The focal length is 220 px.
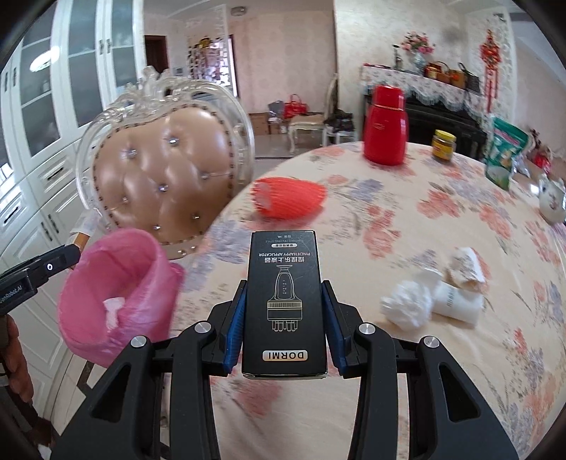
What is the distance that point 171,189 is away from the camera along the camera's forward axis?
1.708 feet

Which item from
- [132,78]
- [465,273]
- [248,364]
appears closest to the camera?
[248,364]

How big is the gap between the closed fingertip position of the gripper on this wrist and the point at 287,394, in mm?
127

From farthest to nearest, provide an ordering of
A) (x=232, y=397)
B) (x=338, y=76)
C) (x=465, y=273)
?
(x=338, y=76), (x=465, y=273), (x=232, y=397)

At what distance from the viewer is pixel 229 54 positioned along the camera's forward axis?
2.287 meters

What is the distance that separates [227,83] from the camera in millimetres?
2591

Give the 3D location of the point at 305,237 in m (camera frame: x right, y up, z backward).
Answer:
(0.012, -0.003, -0.129)

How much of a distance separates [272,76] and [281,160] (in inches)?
76.37

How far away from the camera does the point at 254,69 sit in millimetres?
3140

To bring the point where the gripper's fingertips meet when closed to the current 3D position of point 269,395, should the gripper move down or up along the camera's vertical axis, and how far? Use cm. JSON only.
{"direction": "down", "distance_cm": 12.2}

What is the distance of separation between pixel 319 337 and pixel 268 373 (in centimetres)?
2.9

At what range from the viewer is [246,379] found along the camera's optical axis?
0.184 meters

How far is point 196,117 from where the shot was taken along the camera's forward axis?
48.4cm

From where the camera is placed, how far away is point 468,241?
0.308m

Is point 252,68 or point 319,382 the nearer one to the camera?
point 319,382

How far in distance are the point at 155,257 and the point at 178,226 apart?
0.350 m

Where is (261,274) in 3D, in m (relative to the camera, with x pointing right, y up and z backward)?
(-0.012, -0.022, -0.114)

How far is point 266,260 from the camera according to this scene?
12.0 cm

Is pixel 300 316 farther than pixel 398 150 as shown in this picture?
No

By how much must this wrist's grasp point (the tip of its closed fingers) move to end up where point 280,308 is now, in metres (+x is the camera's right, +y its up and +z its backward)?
(-0.003, 0.000, 0.028)

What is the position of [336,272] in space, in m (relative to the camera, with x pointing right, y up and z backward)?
(0.071, -0.053, -0.289)

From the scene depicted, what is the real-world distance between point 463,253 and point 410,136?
7.347ft

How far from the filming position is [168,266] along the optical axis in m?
0.281

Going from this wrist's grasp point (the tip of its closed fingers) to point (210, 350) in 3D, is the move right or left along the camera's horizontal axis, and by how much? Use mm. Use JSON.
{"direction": "left", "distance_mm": 28}

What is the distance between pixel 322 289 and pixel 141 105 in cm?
64.7

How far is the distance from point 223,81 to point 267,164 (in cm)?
153.8
